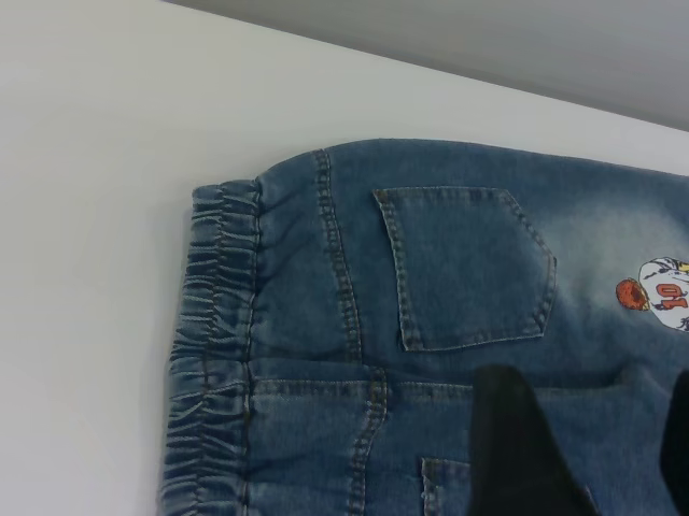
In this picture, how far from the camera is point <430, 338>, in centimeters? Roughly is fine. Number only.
42

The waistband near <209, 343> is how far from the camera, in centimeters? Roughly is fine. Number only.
36

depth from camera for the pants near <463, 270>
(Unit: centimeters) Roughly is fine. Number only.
45

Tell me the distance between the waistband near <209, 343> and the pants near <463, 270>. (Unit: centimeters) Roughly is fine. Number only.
18

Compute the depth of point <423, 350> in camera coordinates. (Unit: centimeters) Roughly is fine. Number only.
41

